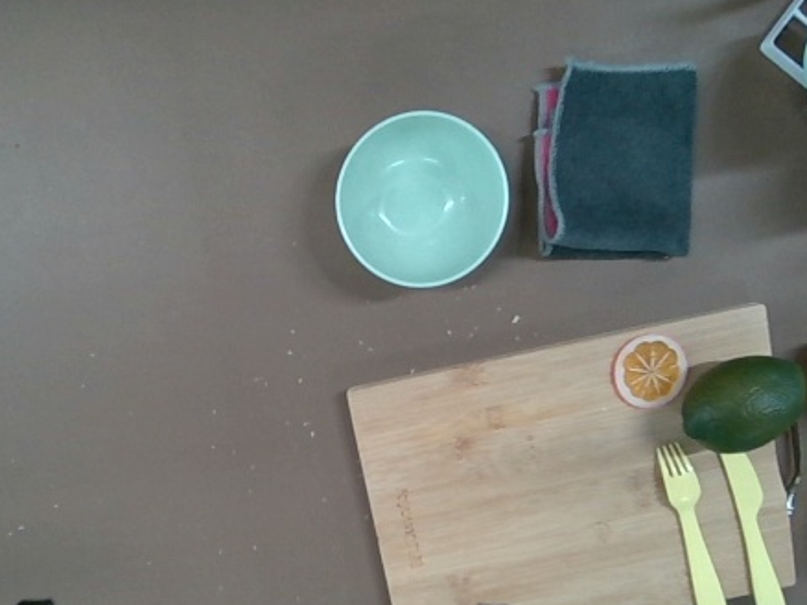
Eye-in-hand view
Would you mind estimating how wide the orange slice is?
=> 0.055m
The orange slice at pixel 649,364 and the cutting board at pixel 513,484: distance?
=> 0.139m
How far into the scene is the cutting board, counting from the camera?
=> 0.565m
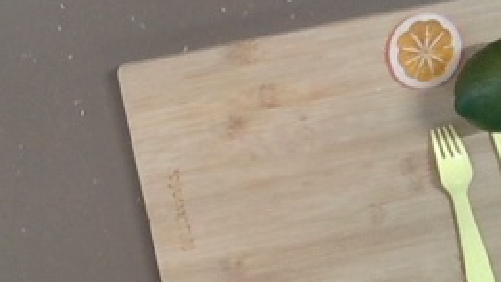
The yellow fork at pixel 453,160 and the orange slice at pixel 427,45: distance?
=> 0.092m
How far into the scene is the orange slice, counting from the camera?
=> 0.561m
